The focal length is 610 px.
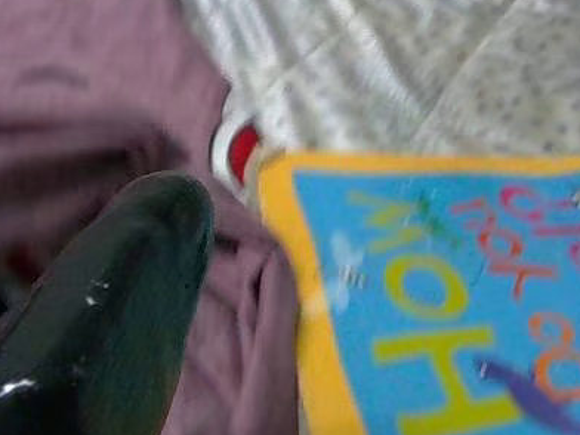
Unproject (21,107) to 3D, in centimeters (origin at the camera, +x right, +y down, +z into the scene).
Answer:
(-7.0, -3.0, 16.6)

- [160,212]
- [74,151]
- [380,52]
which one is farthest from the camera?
[380,52]

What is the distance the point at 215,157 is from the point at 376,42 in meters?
0.18

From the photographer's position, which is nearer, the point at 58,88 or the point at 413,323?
the point at 413,323

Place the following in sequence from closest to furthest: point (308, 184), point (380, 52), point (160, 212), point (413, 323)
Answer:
point (160, 212)
point (413, 323)
point (308, 184)
point (380, 52)

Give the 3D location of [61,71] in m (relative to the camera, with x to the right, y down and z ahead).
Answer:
(-0.121, -0.078, 0.329)

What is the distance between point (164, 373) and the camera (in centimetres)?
8.6

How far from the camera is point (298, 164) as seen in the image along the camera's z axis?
260 mm

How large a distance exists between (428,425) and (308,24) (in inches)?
12.79

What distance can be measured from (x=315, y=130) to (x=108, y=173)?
175 millimetres

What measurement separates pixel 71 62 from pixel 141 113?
17.0 centimetres

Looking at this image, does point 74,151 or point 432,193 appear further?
point 432,193

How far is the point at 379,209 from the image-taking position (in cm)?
24.7

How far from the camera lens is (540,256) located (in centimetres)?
24.2

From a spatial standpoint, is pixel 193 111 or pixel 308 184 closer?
pixel 308 184

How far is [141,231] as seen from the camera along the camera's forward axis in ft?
0.26

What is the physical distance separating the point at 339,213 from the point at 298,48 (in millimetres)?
199

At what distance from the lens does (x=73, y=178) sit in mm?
169

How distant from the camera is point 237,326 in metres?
0.19

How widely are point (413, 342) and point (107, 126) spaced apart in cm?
11.6

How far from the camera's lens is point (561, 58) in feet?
1.28

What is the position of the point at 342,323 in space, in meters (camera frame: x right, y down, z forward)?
(0.018, 0.034, 0.199)

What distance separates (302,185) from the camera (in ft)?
0.82
